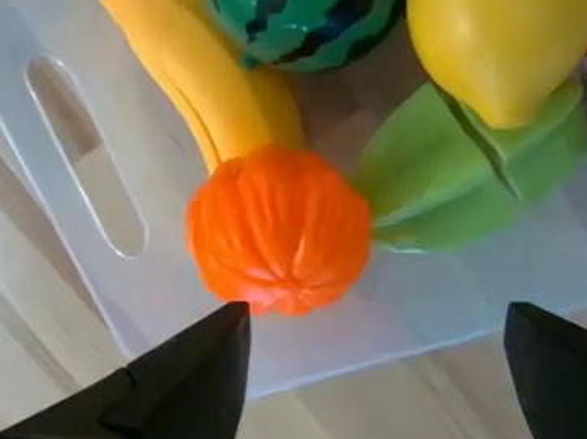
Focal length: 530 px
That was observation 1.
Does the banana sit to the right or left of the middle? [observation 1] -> left
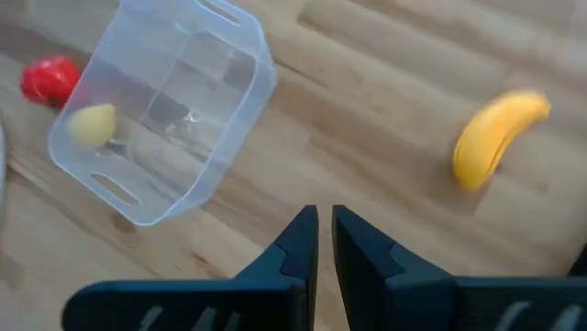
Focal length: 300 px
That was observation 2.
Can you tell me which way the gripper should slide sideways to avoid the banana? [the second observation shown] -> left
